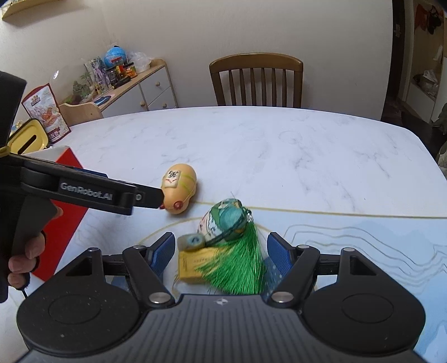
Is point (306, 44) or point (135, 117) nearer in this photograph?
point (135, 117)

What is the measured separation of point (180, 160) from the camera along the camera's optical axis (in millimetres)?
368

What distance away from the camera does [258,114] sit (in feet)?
1.451

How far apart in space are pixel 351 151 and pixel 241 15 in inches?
35.18

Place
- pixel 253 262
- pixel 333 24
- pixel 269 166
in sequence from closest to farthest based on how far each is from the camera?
pixel 253 262, pixel 269 166, pixel 333 24

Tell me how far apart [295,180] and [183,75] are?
3.439 ft

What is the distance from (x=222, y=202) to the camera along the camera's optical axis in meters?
0.236

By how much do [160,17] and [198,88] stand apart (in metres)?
0.496

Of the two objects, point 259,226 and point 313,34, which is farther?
point 313,34

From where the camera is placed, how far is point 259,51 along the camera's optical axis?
34.91 inches

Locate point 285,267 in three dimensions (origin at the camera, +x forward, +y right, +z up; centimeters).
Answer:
(9.6, 3.2, -4.1)

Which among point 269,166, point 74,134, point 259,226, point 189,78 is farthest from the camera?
point 189,78

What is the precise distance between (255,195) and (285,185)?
0.048 meters

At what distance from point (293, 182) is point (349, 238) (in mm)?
115

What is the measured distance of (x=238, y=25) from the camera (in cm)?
80.5

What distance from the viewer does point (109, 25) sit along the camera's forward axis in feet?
2.774

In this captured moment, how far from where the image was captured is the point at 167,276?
22.2cm

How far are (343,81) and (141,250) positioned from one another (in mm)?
1191

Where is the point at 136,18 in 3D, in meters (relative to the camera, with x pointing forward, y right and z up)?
(0.815, -0.478, 0.943)

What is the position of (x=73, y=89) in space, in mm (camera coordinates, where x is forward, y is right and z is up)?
(704, -681, 446)

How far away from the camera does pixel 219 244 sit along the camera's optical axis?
203 mm

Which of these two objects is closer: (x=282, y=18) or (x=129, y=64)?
(x=282, y=18)

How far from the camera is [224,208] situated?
0.212 meters
